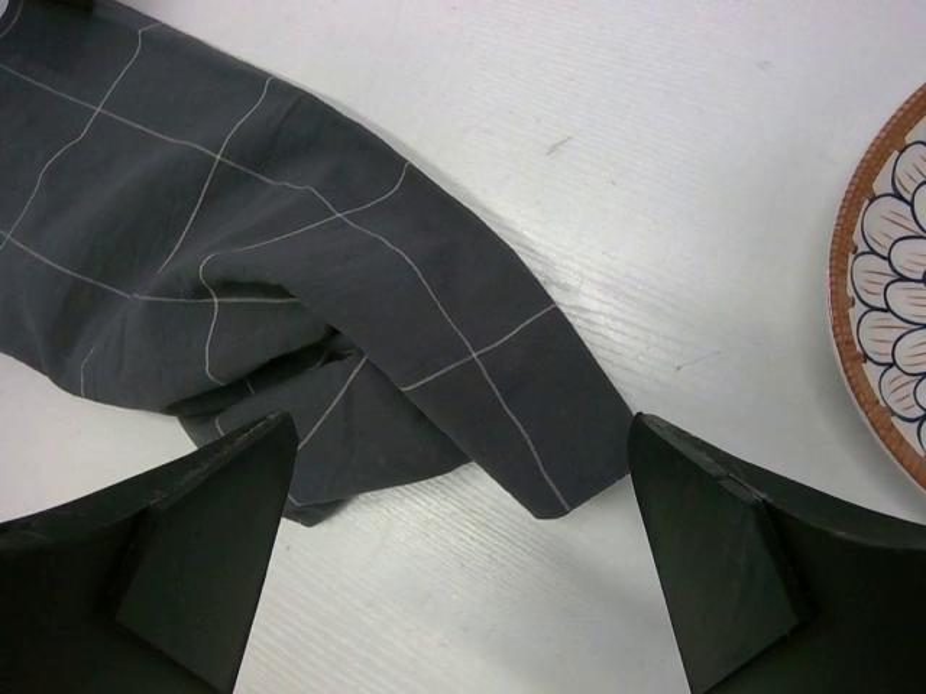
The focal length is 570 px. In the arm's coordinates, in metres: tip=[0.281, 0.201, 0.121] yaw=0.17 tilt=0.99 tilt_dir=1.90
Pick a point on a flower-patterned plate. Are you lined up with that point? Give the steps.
Flower-patterned plate: pixel (878, 237)
Going straight down, the gripper lands at: (512, 420)
Gap right in the picture ≈ 0.142 m
Gap up in the picture ≈ 0.068 m
Picture right, in the arm's axes = (cos(yaw), sin(yaw)) = (cos(0.17), sin(0.17)) = (0.986, 0.169)
Picture up, in the arm's axes = (-sin(yaw), cos(yaw)) = (-0.169, 0.986)
Move = gap right × picture right + gap up × picture up = 0.142 × (0.986, 0.169) + 0.068 × (-0.169, 0.986) = (0.129, 0.091) m
New position = tip + move = (0.281, 0.201) + (0.129, 0.091) = (0.410, 0.292) m
Distance to move = √(0.129² + 0.091²) = 0.158 m
Lined up (within 0.02 m)? 0.158 ≥ 0.02, so no
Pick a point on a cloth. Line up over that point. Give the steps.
Cloth: pixel (223, 256)
Going straight down, the gripper lands at: (512, 420)
Gap right in the picture ≈ -0.111 m
Gap up in the picture ≈ 0.067 m
Picture right, in the arm's axes = (cos(yaw), sin(yaw)) = (cos(0.17), sin(0.17)) = (0.986, 0.169)
Picture up, in the arm's axes = (-sin(yaw), cos(yaw)) = (-0.169, 0.986)
Move = gap right × picture right + gap up × picture up = -0.111 × (0.986, 0.169) + 0.067 × (-0.169, 0.986) = (-0.121, 0.047) m
New position = tip + move = (0.281, 0.201) + (-0.121, 0.047) = (0.160, 0.248) m
Distance to move = √((-0.121)² + 0.047²) = 0.130 m
Lined up to begin with (within 0.02 m)? 0.130 ≥ 0.02, so no
